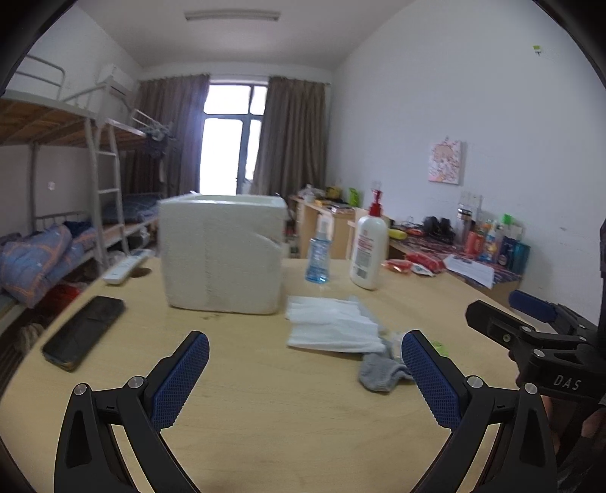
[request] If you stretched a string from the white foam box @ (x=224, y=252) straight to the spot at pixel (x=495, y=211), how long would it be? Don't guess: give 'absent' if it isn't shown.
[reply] Measured point to point, the white foam box @ (x=224, y=252) and the spot at pixel (x=495, y=211) are 132.1 cm apart.
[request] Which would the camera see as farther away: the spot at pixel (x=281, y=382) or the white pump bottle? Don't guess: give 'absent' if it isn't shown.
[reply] From the camera's viewpoint, the farther of the spot at pixel (x=281, y=382) and the white pump bottle is the white pump bottle.
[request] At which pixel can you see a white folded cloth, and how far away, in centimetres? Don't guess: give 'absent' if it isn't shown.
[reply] (x=333, y=322), 28.4 cm
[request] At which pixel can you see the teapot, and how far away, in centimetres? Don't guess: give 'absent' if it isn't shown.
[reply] absent
